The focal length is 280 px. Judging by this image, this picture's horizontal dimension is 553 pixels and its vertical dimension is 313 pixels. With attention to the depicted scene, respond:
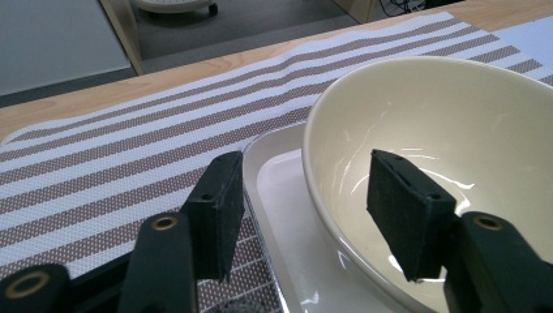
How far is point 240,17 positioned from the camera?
1.54 metres

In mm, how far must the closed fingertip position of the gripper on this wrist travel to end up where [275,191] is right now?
59

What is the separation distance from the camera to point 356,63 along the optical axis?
9.86 inches

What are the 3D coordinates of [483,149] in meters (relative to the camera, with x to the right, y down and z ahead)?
(0.108, -0.004, 0.147)

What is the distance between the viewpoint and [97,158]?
0.19 metres

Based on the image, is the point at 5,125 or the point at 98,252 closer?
the point at 98,252

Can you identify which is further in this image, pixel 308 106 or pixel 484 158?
pixel 308 106

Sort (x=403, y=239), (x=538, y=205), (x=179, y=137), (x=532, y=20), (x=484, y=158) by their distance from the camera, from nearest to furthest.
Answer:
(x=403, y=239), (x=538, y=205), (x=484, y=158), (x=179, y=137), (x=532, y=20)

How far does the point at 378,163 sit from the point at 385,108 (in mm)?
65

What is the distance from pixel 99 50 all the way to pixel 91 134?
3.614 feet

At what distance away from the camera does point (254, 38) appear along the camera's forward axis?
1.41 meters

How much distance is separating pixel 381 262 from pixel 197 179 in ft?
0.38

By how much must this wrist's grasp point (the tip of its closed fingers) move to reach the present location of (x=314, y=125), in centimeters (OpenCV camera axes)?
(0.6, -2.0, 0.1)

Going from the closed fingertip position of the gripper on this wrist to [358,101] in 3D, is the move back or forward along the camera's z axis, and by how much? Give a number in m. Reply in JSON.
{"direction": "forward", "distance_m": 0.022}

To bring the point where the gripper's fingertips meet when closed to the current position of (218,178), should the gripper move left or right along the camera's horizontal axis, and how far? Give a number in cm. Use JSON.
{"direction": "left", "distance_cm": 2.7}

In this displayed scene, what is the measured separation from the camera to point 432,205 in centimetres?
6.7

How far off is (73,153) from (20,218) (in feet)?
0.16

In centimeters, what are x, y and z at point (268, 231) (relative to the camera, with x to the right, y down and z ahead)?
(-0.5, 4.1, 15.5)

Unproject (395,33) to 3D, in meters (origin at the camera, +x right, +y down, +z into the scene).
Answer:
(0.119, -0.124, 0.283)

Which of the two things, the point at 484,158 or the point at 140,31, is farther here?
the point at 140,31

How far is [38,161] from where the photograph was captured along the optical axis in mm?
190

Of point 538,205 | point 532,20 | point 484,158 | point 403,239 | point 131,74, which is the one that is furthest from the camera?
point 131,74

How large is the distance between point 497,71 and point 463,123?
0.092 ft

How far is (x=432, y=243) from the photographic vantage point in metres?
0.07

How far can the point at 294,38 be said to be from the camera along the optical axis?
140.5cm

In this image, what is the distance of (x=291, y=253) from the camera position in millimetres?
147

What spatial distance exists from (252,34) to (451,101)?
1.44 m
